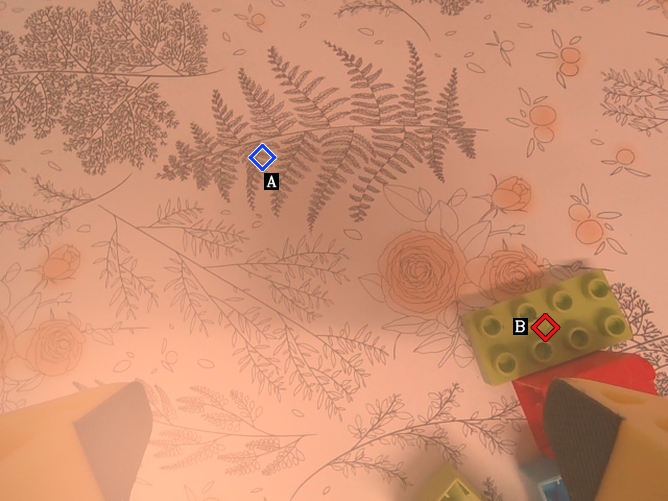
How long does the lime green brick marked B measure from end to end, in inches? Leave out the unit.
2.6
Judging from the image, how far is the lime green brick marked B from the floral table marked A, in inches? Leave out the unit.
6.0
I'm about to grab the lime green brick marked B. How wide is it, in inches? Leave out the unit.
1.2
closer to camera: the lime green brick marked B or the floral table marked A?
lime green brick
